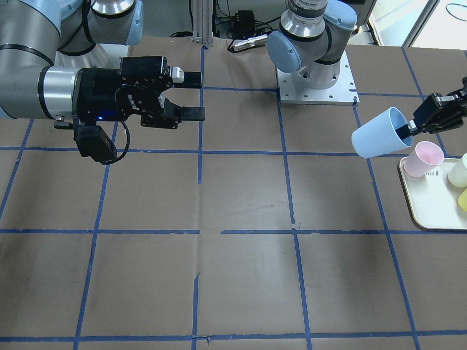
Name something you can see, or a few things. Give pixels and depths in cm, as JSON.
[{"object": "cream white cup", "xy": [464, 171], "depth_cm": 89.4}, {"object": "cream plastic tray", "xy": [432, 199], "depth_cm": 92.7}, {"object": "pink cup", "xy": [426, 155], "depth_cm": 94.3}]
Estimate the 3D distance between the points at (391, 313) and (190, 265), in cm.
46.7
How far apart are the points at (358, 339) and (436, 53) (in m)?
1.04
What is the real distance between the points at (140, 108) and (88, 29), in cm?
55.4
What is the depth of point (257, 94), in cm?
108.7
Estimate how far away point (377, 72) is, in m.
1.16
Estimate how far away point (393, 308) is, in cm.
78.3
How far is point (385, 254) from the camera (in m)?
0.84
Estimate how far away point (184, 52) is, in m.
1.17
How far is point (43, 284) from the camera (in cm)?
77.2
